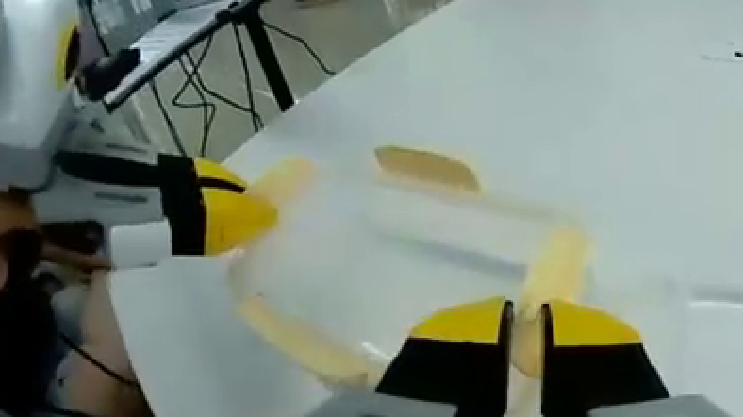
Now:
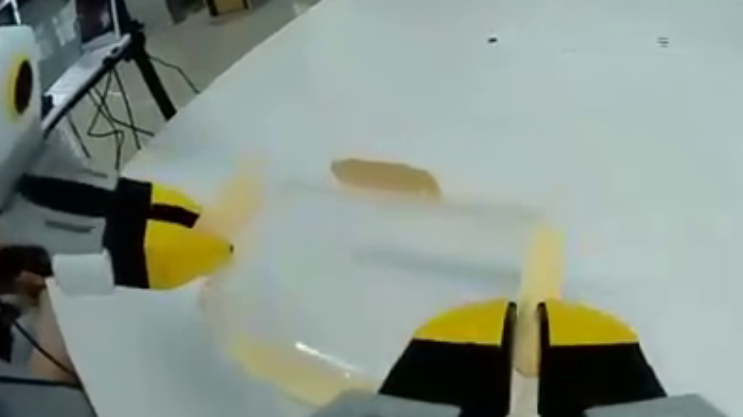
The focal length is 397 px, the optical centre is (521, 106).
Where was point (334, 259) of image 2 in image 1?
[699, 308]
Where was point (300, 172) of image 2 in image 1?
[580, 191]
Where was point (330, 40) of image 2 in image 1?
[522, 30]
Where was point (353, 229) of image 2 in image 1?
[707, 267]
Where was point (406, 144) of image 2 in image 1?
[714, 162]
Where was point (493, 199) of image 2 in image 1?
out of view
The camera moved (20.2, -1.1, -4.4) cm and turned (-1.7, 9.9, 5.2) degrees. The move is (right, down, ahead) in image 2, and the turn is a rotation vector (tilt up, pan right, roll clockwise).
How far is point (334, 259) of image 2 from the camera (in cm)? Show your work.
Same point in image 1: (699, 308)
Lens distortion: too large to triangulate
Depth ≈ 23.9 cm
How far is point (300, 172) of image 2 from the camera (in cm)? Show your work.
Same point in image 1: (580, 191)
Lens distortion: too large to triangulate
Depth ≈ 32.2 cm
